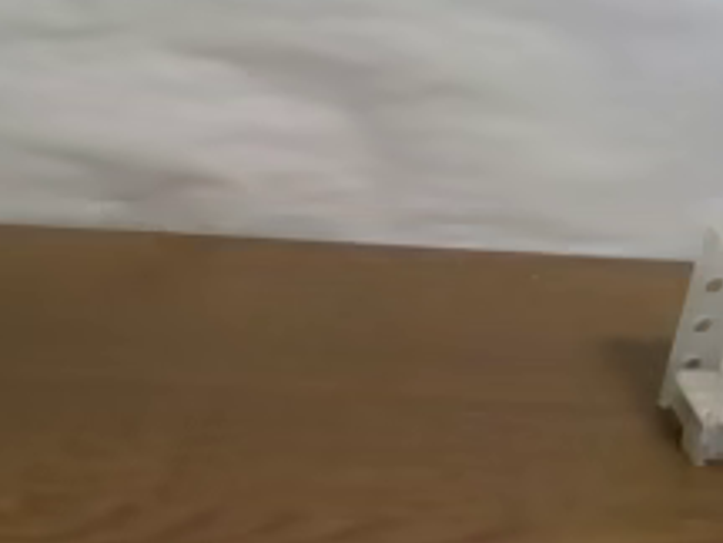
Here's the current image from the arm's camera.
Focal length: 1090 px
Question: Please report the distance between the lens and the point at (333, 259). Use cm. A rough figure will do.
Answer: around 63cm

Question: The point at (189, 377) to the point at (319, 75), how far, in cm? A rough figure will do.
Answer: around 20cm

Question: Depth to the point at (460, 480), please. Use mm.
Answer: around 442mm

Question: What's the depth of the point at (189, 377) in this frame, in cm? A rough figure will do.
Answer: around 49cm

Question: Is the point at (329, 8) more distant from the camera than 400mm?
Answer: yes

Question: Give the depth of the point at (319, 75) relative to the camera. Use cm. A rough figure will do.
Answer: around 61cm

